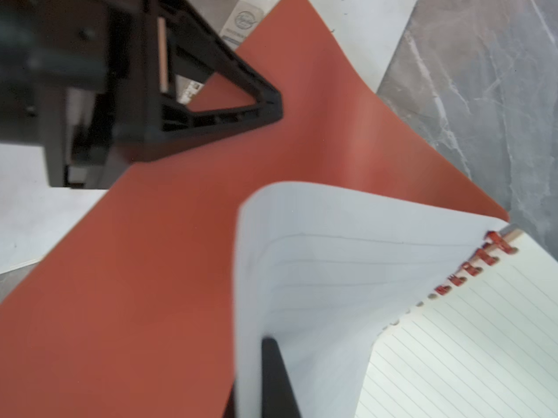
the depth at the spot at pixel (111, 156), in cm?
approximately 11.4 cm
Can you tell how far the spot at pixel (497, 11) is from the camera, in cm?
approximately 28.1 cm
please estimate depth for the spot at pixel (73, 168)
Use cm.
approximately 12.0 cm
How far away does the spot at pixel (42, 100) sit from the point where this was shot, in cm?
approximately 8.2 cm
